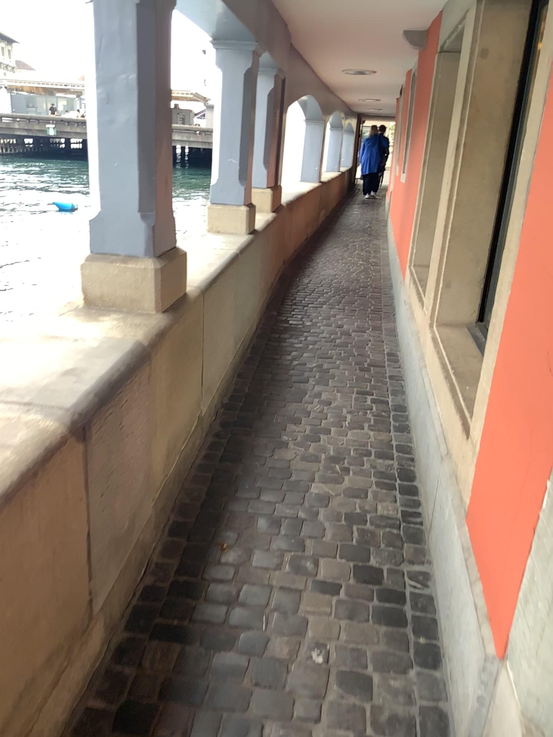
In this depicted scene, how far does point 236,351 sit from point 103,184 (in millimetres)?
1879

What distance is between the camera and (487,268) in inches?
99.6

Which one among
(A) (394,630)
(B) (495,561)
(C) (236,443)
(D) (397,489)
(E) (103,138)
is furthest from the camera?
(C) (236,443)

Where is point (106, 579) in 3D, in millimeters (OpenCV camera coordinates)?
(-444, 574, 1610)

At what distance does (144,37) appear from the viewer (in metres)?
1.82

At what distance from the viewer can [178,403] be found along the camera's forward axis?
2400 mm

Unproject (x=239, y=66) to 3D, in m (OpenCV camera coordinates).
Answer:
(-0.22, -1.76, 3.65)

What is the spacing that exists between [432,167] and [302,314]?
1434 millimetres

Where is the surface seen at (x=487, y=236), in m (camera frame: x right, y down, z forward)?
(0.90, -0.53, 2.59)

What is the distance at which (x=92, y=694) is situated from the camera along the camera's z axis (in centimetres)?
154

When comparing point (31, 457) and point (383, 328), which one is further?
point (383, 328)

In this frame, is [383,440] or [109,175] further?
[383,440]

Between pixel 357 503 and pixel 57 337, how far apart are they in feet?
4.18

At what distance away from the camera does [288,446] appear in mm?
2793

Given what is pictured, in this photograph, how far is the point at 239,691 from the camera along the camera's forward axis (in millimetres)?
1542

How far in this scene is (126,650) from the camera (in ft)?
5.51

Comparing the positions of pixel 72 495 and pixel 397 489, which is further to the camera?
pixel 397 489

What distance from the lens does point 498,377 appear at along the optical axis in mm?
1479

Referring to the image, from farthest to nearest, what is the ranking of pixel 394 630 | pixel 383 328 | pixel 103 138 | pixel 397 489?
1. pixel 383 328
2. pixel 397 489
3. pixel 103 138
4. pixel 394 630

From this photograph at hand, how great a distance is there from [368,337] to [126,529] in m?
2.76

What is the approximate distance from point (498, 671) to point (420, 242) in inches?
127

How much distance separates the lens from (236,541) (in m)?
2.12

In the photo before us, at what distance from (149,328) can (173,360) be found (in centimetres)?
33
